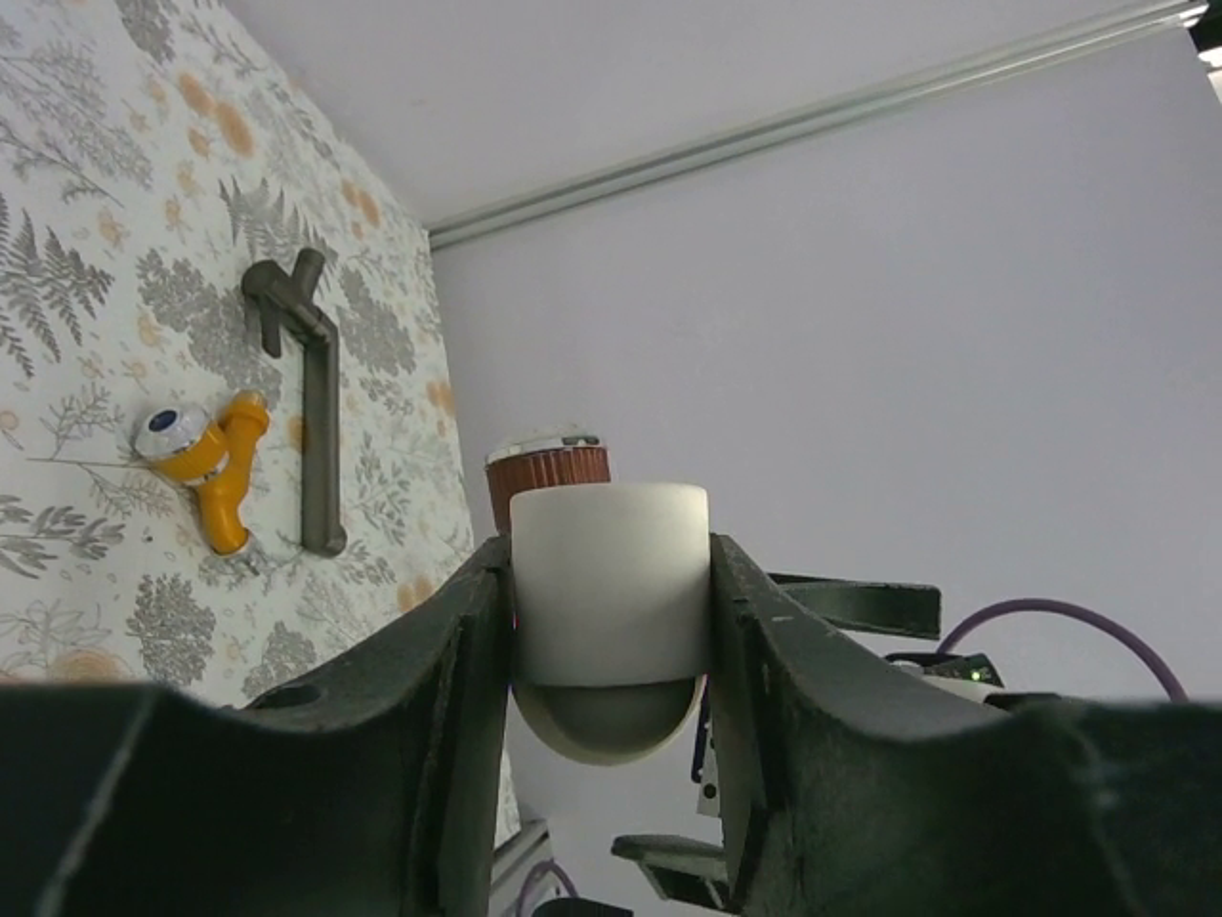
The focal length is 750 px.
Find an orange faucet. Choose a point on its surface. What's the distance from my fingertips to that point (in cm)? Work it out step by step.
Where the fingertips would meet: at (612, 559), depth ≈ 14.9 cm
Orange faucet: at (201, 453), depth ≈ 39.6 cm
Forward = object depth - fingertip depth = 39.6 - 14.9 = 24.7 cm
Right of the fingertips ≈ -22.3 cm
Down from the fingertips ≈ -2.3 cm
Distance = sqrt(forward^2 + right^2 + down^2) = sqrt(24.7^2 + (-22.3)^2 + (-2.3)^2) = 33.4 cm
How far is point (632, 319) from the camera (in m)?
0.911
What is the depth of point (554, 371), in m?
0.917
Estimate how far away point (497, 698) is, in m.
0.108
